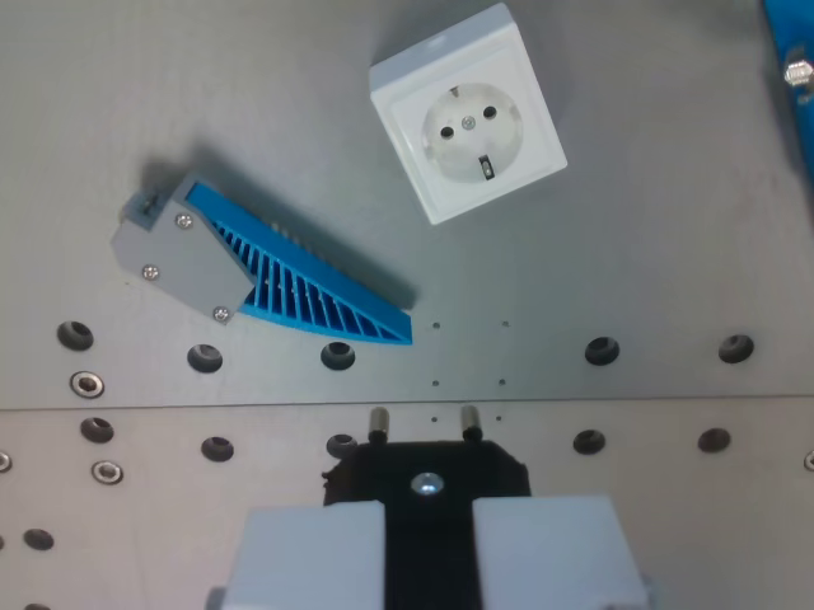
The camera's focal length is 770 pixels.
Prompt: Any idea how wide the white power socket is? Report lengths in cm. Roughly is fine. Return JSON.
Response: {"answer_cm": 6}

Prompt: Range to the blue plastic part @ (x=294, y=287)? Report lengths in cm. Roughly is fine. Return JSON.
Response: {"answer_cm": 35}

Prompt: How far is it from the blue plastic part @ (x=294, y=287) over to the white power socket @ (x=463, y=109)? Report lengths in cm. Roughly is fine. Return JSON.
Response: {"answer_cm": 11}

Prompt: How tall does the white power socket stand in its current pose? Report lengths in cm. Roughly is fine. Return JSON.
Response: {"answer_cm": 5}

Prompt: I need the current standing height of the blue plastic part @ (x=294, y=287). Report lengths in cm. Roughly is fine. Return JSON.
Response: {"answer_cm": 3}

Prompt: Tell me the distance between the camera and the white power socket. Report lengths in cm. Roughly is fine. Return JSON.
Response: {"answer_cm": 31}

